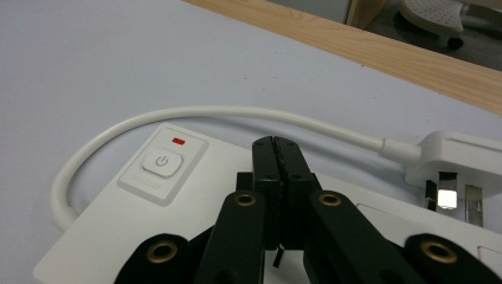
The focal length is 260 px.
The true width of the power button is twelve millimetres.
